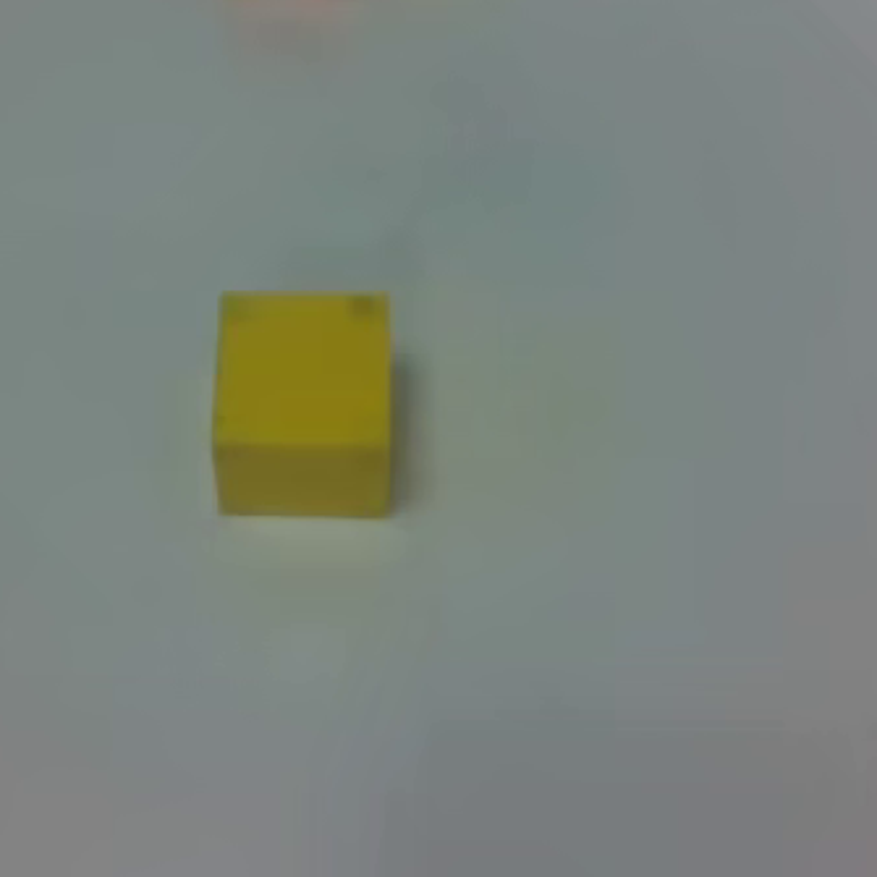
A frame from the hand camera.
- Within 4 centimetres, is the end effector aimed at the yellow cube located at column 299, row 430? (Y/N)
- N.
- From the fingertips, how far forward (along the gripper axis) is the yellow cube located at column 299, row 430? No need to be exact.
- Estimated 21 centimetres.
